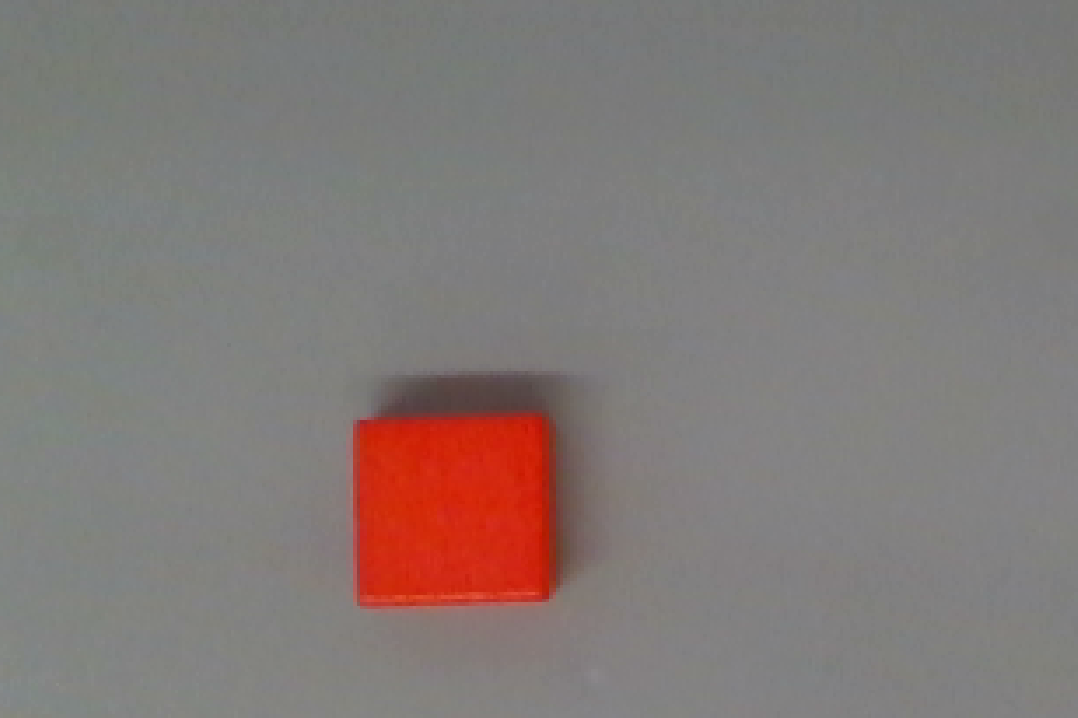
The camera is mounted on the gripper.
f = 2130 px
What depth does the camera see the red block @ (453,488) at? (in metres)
I'd estimate 0.499 metres.
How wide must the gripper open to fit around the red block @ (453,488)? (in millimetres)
I'd estimate 45 millimetres.
